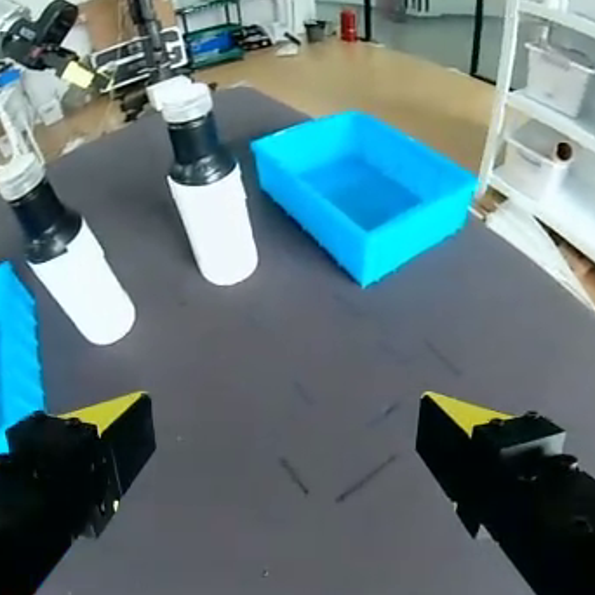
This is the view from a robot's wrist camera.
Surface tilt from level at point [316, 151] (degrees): 81°
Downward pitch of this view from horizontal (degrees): 52°
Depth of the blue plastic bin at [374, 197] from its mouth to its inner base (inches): 2.6 in
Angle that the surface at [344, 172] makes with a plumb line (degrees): 86°
